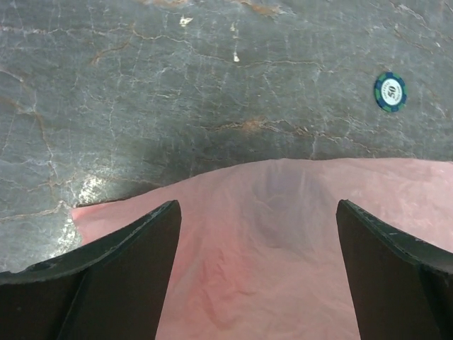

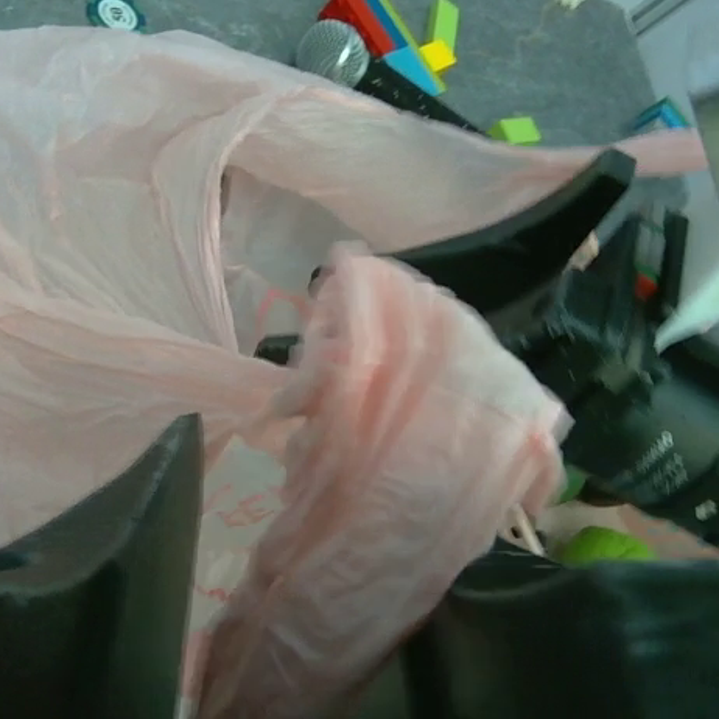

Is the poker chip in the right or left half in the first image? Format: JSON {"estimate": "right"}
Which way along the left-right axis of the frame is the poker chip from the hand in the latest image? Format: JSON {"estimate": "left"}
